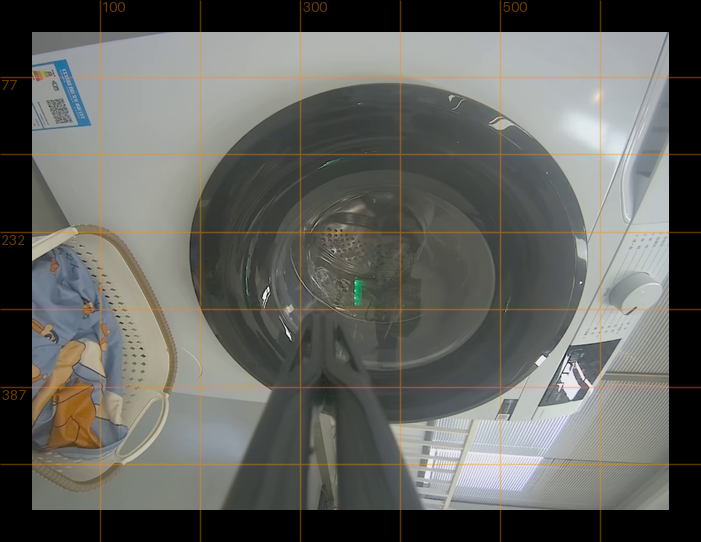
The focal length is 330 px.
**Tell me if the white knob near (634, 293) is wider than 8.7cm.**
no

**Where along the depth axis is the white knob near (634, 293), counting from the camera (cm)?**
37.3

